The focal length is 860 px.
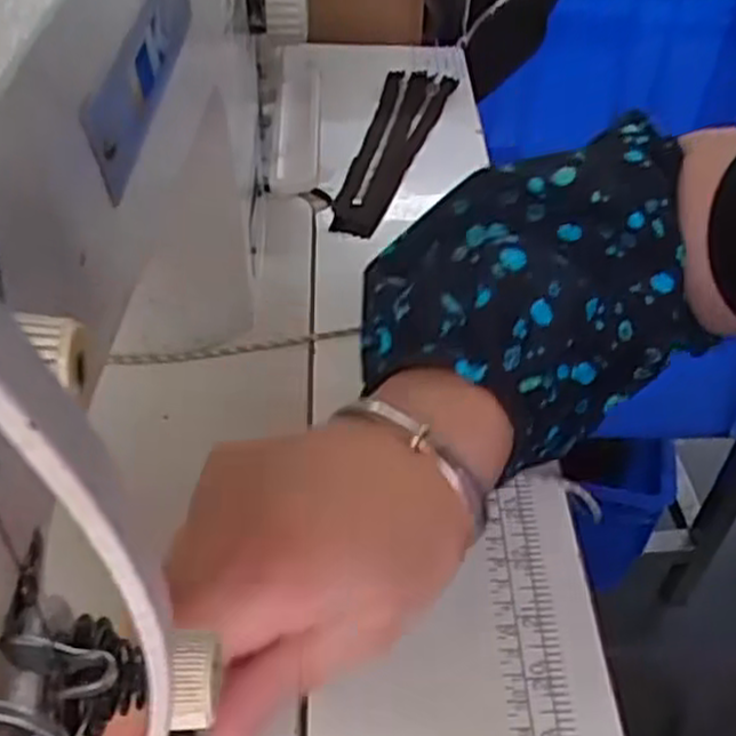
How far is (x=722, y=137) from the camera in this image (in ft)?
1.282

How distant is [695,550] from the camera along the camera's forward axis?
3.568 feet

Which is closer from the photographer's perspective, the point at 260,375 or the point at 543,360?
the point at 543,360

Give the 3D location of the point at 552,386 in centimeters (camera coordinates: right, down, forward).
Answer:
(6.5, 0.7, 30.2)

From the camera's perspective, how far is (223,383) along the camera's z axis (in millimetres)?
418

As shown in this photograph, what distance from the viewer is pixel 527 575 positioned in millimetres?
338

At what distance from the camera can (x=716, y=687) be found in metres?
0.487

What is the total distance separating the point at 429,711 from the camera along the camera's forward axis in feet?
0.975

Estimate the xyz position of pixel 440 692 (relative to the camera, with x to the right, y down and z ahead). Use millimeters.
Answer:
(26, 117, 303)

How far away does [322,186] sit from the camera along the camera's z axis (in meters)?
0.529

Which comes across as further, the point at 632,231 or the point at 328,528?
the point at 632,231

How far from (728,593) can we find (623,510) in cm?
37.4

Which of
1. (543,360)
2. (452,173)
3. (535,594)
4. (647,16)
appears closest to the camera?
(543,360)

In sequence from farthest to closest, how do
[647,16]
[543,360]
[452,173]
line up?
[647,16], [452,173], [543,360]

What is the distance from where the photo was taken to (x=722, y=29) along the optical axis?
3.381ft

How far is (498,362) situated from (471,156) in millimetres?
320

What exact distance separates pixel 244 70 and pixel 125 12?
0.233 meters

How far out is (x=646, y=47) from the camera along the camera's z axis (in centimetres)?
102.2

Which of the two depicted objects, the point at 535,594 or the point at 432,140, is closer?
the point at 535,594

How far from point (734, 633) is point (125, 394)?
101.9 cm

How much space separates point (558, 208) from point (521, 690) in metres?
0.191

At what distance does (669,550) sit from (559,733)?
85.8 centimetres

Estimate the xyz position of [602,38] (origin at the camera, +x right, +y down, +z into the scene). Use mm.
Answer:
(263, -368, 978)
